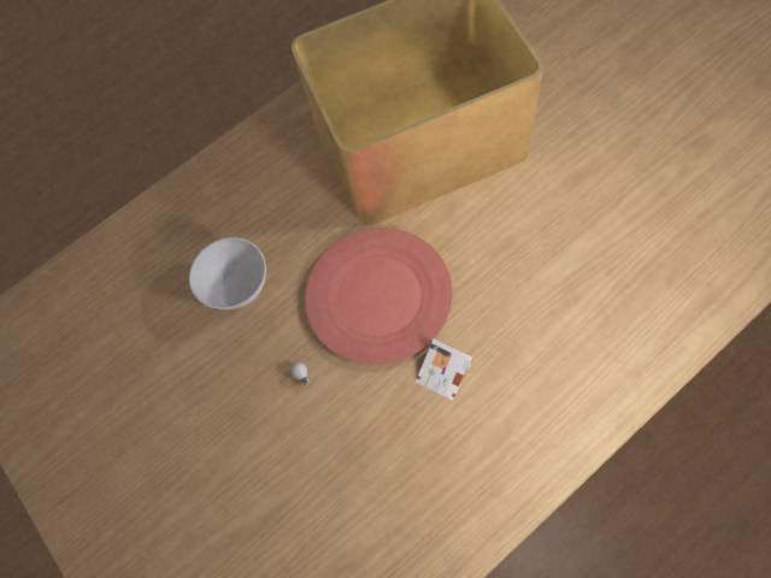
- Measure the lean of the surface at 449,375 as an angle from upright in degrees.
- Roughly 59°.
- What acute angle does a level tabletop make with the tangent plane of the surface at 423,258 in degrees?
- Roughly 10°.
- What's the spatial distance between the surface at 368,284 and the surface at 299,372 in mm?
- Roughly 194 mm.
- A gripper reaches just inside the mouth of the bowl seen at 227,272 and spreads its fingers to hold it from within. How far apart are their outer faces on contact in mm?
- Roughly 127 mm.
